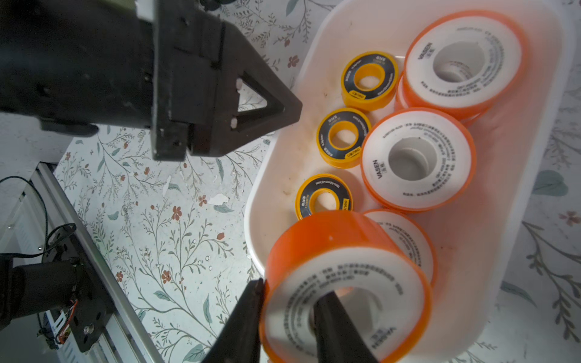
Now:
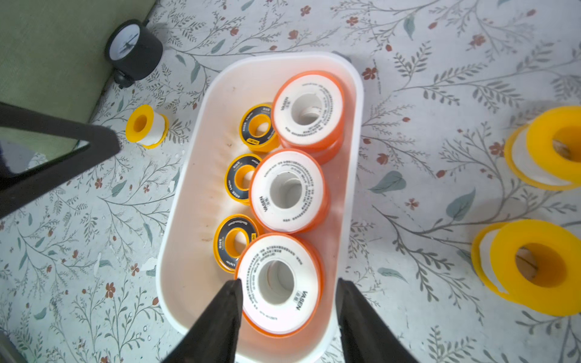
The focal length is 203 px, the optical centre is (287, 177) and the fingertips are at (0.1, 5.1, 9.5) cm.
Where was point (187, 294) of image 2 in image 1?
[267, 242]
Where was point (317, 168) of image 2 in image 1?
[465, 139]
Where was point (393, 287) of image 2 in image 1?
[515, 307]
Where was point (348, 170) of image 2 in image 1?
[529, 153]
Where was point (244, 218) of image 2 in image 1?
[337, 180]
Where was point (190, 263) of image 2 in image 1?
[271, 213]
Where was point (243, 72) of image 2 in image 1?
[368, 4]
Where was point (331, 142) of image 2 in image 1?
[481, 112]
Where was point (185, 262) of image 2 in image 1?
[268, 211]
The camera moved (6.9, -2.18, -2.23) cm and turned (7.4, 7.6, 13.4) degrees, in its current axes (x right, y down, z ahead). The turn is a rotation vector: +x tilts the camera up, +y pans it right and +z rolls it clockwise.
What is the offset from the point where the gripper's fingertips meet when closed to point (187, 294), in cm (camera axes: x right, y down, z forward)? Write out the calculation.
Same point in image 1: (267, 242)
Lens distortion: small
With the camera's turn undone = (267, 242) rotated by (-7.4, -7.6, -13.4) degrees = (258, 280)
Parallax in x = 258 - 187 = 71 px
Pixels from centre = 258 - 287 = -29 px
Depth = (focal length × move right - pixels from centre × move ahead) / parallax = (203 × 6.9 - (-29) × (-2.23)) / 71 = (1400.7 - 64.67) / 71 = 1336.03 / 71 = 18.8 cm
Right of the camera ≈ -9.4 cm
Down from the camera ≈ 10.1 cm
Offset = (right, down, depth) - fingertips = (-9.4, 10.1, 18.8) - (0.1, 5.1, 9.5) = (-9.5, 5.0, 9.3) cm
Between the fingers? no
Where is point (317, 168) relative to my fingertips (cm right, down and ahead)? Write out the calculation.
Same point in image 1: (465, 139)
Lens distortion: small
With the camera's turn undone = (465, 139) rotated by (-7.4, -7.6, -13.4) degrees = (410, 135)
Parallax in x = 410 - 317 = 93 px
Pixels from centre = 410 - 287 = 123 px
Depth = (focal length × move right - pixels from centre × move ahead) / parallax = (203 × 6.9 - 123 × (-2.23)) / 93 = (1400.7 - (-274.29)) / 93 = 1674.99 / 93 = 18.0 cm
Right of the camera = (x - centre x) × depth / focal length = (317 - 287) × 18.0 / 203 = 2.7 cm
Down from the camera = (y - centre y) × depth / focal length = (168 - 177) × 18.0 / 203 = -0.8 cm
Offset = (right, down, depth) - fingertips = (2.7, -0.8, 18.0) - (0.1, 5.1, 9.5) = (2.6, -5.9, 8.5) cm
Between the fingers? no
